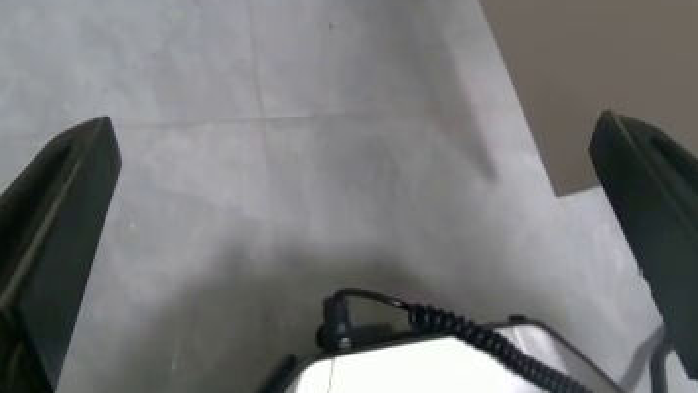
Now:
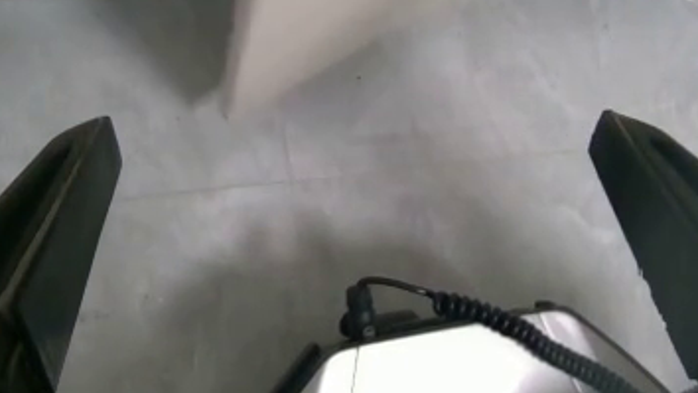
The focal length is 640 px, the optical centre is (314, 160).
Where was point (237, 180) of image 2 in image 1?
[211, 116]
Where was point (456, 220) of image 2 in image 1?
[422, 162]
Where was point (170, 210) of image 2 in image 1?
[145, 141]
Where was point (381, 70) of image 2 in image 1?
[353, 18]
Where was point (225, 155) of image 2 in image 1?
[200, 91]
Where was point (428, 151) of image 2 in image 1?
[397, 96]
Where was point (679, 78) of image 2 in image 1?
hidden
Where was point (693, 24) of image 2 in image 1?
out of view
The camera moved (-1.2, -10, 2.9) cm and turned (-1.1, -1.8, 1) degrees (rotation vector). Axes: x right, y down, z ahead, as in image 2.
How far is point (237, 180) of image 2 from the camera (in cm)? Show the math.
In image 1: (211, 116)
Lens distortion: small
Corrected for the turn = (211, 116) rotated by (1.1, 1.8, -1) degrees = (231, 105)
Shift in y = 105 - 180 = -75 px
Pixels from centre = 105 - 160 = -55 px
Depth = (focal length * move down - pixels from centre * move ahead) / shift = (640 * (-10) - (-55) * 2.9) / (-75) = (-6400 - (-159.5)) / (-75) = -6240.5 / (-75) = 83.2 cm
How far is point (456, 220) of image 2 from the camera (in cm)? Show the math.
In image 1: (422, 162)
Lens distortion: small
Corrected for the turn = (422, 162) rotated by (1.1, 1.8, -1) degrees = (443, 148)
Shift in y = 148 - 220 = -72 px
Pixels from centre = 148 - 160 = -12 px
Depth = (focal length * move down - pixels from centre * move ahead) / shift = (640 * (-10) - (-12) * 2.9) / (-72) = (-6400 - (-34.8)) / (-72) = -6365.2 / (-72) = 88.4 cm
